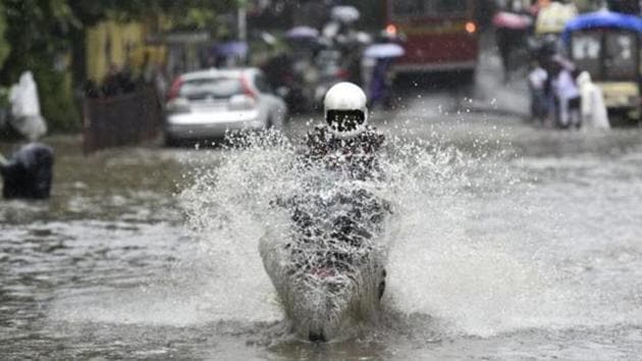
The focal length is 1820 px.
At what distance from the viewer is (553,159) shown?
2923 centimetres

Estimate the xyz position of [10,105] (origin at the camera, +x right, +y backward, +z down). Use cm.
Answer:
(-578, -3381, -140)

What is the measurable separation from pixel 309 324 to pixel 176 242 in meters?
6.73

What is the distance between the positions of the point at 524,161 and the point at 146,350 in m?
18.5

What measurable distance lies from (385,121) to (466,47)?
9946 millimetres

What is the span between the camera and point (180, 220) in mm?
19406

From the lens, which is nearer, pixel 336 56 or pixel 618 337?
pixel 618 337

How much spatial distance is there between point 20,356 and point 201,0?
95.9 ft

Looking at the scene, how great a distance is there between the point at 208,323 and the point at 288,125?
28.1 m

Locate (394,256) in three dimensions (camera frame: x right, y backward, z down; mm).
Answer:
(502, -12344, 516)

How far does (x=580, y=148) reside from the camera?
3247 cm

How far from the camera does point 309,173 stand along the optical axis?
11.0m

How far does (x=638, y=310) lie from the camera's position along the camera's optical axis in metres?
12.0

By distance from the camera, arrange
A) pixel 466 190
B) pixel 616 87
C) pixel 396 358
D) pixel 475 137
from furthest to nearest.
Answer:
1. pixel 616 87
2. pixel 475 137
3. pixel 466 190
4. pixel 396 358

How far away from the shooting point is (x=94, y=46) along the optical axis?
48.2 m

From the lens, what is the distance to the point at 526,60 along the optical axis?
2515 inches

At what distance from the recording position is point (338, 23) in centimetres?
7262

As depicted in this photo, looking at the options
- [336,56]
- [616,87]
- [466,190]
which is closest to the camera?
[466,190]

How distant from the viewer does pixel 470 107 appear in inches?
1897

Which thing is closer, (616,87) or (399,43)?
(616,87)

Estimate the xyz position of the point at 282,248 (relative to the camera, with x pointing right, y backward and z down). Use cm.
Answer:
(-23, -1083, 40)

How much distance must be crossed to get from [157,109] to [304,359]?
30.5 m
